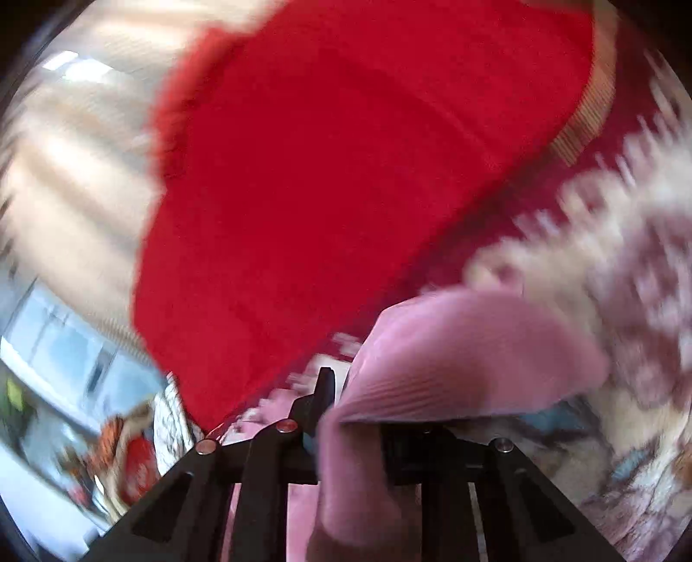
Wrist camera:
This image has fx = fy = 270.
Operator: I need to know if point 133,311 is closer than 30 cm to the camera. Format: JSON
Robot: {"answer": false}
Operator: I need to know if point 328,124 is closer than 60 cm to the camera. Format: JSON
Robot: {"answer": true}
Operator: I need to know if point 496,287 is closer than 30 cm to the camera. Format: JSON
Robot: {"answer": true}
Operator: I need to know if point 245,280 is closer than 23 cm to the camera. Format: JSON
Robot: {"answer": false}
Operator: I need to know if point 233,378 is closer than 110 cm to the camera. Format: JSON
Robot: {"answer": true}
